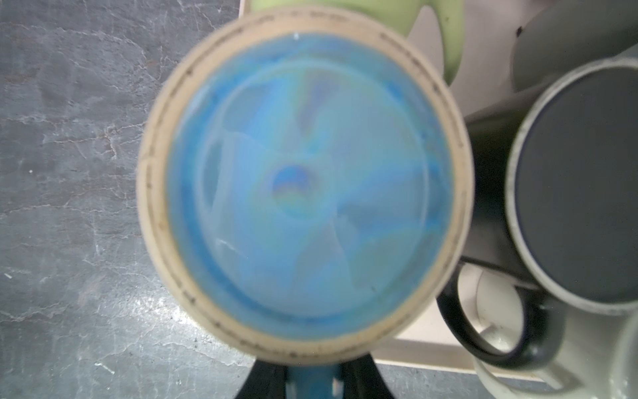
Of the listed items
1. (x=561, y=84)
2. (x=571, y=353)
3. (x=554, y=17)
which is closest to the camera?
(x=561, y=84)

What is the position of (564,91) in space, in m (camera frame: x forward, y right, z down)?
(0.072, 0.082, -0.032)

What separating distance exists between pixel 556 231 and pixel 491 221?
0.018 metres

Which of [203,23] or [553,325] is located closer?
[553,325]

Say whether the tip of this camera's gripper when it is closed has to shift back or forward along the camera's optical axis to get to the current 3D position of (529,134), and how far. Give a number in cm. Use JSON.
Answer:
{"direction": "back", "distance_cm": 2.3}

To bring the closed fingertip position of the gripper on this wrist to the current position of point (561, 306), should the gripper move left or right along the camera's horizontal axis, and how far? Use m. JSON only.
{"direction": "right", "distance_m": 0.098}

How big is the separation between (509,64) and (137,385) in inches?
14.27

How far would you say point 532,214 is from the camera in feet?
0.240

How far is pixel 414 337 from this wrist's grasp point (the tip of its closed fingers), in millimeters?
122

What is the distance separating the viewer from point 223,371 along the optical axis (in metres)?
0.169

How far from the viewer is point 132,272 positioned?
6.44 inches

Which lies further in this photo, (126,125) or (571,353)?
(126,125)

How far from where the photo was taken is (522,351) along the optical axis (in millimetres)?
93

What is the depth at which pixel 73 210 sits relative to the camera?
160mm

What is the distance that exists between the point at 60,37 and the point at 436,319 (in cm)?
33.6

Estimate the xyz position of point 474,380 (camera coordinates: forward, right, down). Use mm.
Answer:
(180, 131, 138)

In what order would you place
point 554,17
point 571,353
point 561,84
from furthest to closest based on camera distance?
point 554,17
point 571,353
point 561,84

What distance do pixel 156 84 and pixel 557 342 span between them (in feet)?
0.850

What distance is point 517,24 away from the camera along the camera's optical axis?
17.0cm

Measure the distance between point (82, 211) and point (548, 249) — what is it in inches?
10.23

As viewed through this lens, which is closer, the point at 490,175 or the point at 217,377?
the point at 490,175

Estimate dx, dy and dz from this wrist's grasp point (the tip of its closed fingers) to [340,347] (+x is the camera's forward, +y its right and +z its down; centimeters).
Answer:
(-4.0, 0.6, -1.6)

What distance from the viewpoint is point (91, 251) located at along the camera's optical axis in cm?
16.2

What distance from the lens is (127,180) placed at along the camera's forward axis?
161 millimetres

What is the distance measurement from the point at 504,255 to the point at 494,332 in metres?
0.118

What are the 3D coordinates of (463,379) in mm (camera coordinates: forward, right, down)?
(179, 122, 136)

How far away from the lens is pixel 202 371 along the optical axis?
16.8cm
